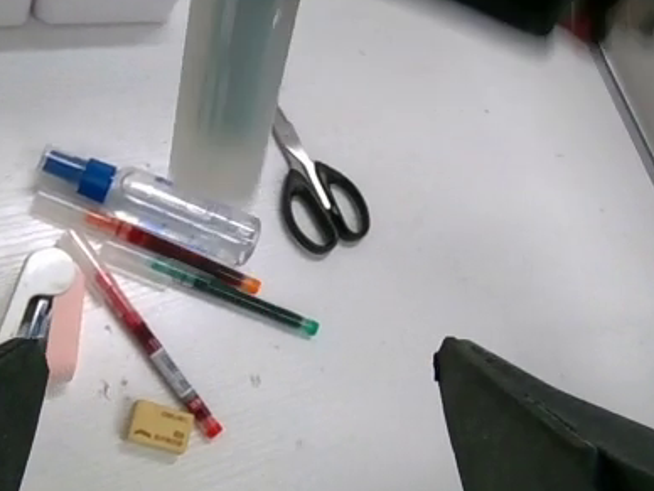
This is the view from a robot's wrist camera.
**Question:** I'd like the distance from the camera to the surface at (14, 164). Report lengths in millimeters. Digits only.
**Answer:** 362

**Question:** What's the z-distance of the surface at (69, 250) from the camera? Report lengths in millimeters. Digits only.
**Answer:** 359

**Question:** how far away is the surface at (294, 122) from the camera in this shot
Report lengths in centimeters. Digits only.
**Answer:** 47.3

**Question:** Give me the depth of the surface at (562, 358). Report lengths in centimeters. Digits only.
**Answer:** 52.4

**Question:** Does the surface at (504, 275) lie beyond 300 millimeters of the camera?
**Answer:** yep

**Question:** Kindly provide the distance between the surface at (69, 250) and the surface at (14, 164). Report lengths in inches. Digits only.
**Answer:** 2.3

